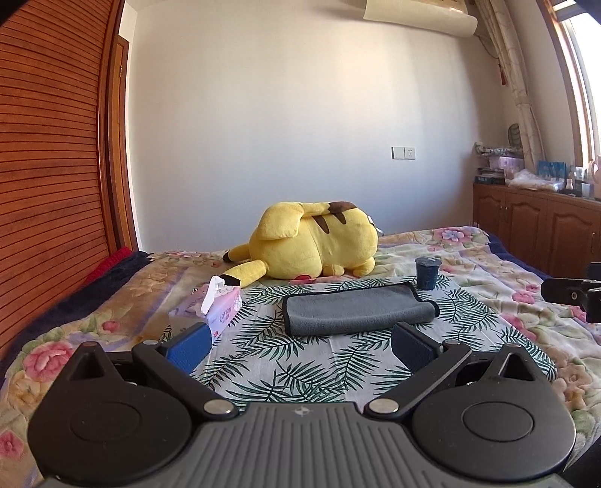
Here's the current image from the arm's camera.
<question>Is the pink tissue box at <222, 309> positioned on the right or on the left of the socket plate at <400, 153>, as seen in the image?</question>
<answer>Left</answer>
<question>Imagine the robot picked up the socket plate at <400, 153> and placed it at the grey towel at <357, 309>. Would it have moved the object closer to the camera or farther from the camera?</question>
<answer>Closer</answer>
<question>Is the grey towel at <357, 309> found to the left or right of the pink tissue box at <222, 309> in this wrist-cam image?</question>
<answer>Right</answer>
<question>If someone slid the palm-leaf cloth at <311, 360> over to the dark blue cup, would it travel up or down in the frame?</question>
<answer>Up</answer>
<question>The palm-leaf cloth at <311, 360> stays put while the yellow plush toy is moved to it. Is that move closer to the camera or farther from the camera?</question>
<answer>Closer</answer>
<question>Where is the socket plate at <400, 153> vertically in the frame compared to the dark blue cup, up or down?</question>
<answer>Up</answer>
